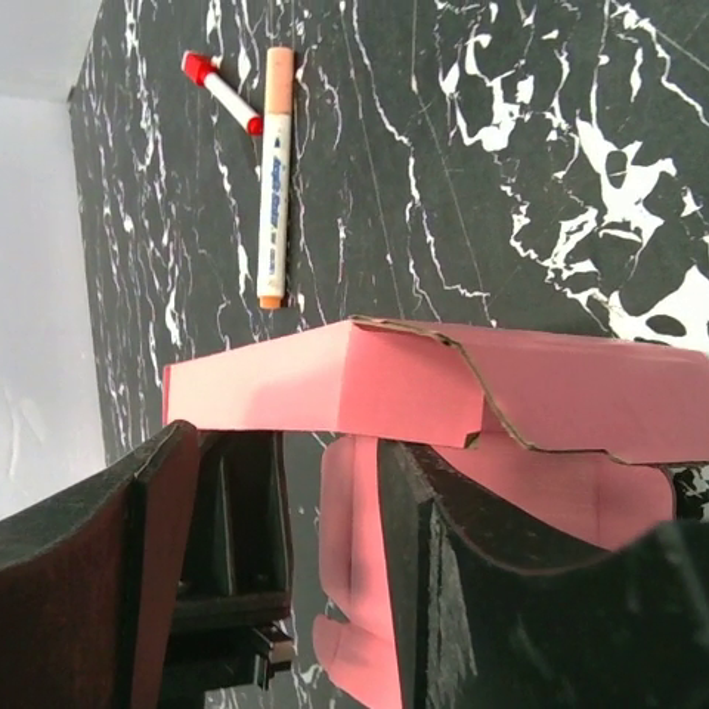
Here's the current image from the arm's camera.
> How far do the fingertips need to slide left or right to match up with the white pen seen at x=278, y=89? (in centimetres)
Left by 0.8 centimetres
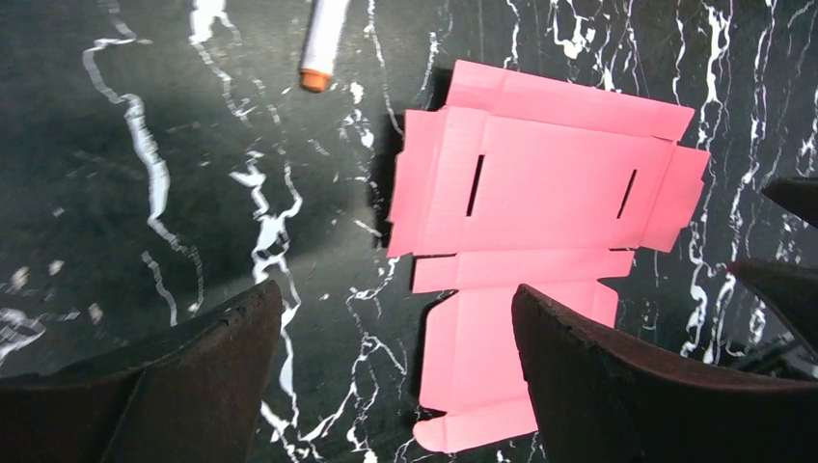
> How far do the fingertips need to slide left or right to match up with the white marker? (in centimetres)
Left by 2.9 centimetres
